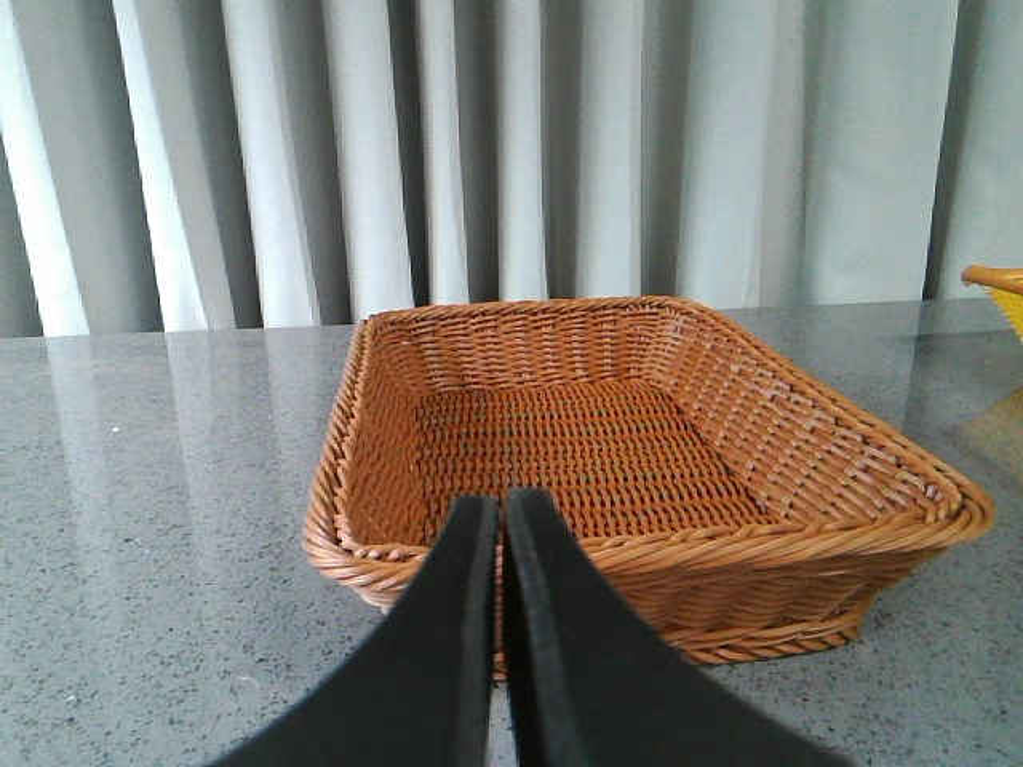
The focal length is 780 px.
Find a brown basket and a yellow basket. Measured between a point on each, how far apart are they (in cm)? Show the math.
Brown basket: at (747, 507), depth ≈ 38.5 cm
Yellow basket: at (999, 286), depth ≈ 57.7 cm
Offset across the image ≈ 27.0 cm
Depth offset = 57.7 − 38.5 = 19.2 cm
Total distance = √(offset across the image² + depth offset²) = √(27.0² + 19.2²) = 33.1 cm
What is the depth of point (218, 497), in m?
0.43
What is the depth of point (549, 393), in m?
0.53
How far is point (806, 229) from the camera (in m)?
0.79
